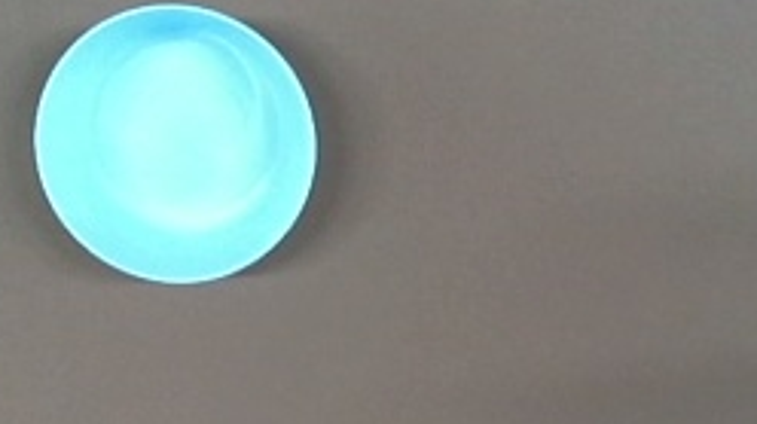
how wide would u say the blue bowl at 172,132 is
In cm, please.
Just about 12.1 cm.
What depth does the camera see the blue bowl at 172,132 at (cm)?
Close to 54.6 cm.
